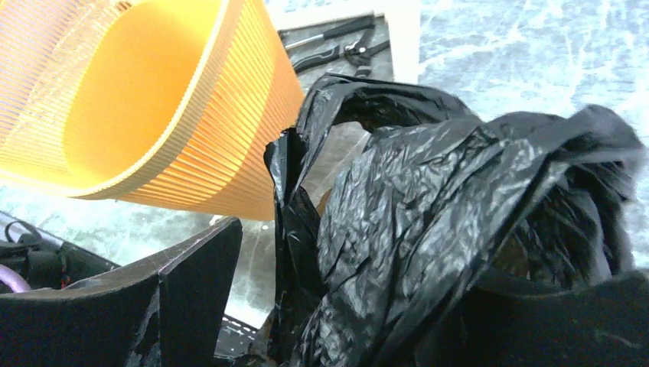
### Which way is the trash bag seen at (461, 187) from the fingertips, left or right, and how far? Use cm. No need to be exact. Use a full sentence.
The horizontal offset in the image from the tool tip to the trash bag seen at (461, 187) is 4 cm right.

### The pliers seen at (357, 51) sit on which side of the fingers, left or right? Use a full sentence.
Aligning the TCP with the pliers seen at (357, 51) requires a shift to the right.

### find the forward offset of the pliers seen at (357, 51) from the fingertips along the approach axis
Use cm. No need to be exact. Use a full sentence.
Along where the gripper points, the separation between its tips and the pliers seen at (357, 51) is 41 cm.

